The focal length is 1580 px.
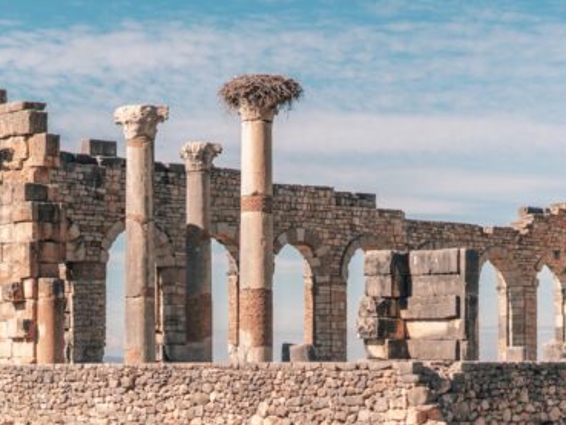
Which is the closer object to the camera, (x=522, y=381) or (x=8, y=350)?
(x=522, y=381)

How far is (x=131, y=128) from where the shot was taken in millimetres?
23583

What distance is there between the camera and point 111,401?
59.9 ft

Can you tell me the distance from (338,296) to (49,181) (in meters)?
12.5

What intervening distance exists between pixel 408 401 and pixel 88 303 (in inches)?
601

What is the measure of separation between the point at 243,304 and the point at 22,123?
4406 mm

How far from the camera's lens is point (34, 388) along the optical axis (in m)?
19.1

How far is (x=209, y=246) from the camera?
85.8 ft

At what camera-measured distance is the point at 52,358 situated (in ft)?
70.3

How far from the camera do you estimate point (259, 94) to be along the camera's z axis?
76.6 ft

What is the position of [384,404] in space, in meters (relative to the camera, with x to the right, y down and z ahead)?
(1.02, 1.94, 16.15)

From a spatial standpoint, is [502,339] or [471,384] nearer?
[471,384]

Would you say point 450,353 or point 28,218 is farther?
point 28,218

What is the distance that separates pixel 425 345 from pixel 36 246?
6.14m

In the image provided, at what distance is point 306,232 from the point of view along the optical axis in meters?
32.9

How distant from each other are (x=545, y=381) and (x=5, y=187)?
27.6 feet

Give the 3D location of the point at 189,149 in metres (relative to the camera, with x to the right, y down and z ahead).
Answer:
(-1.56, -1.05, 26.37)

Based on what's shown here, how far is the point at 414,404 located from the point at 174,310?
14796 mm

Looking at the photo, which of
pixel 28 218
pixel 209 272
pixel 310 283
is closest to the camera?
pixel 28 218

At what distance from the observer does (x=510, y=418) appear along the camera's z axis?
1690 cm

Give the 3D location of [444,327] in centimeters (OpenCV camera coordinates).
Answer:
(181, 129, 1794)

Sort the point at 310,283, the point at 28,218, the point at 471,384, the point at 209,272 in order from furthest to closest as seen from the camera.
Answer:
the point at 310,283 > the point at 209,272 > the point at 28,218 > the point at 471,384

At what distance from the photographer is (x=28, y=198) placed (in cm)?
2156
